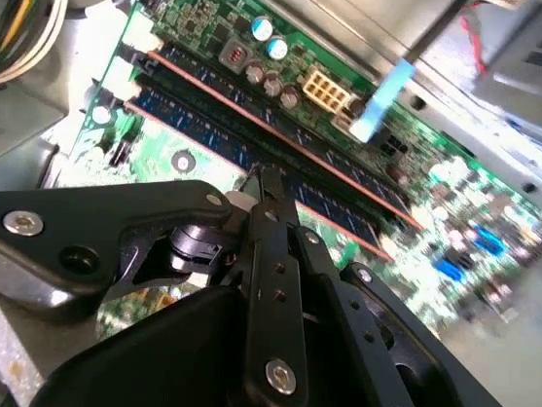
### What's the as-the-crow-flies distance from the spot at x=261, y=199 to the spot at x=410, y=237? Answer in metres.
0.118

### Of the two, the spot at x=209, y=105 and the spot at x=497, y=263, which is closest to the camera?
spot at x=209, y=105

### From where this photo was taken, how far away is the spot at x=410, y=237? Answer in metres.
0.217

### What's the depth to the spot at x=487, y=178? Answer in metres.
0.203

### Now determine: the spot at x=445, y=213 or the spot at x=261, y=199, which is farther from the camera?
spot at x=445, y=213

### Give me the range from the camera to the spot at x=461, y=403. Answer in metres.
0.080

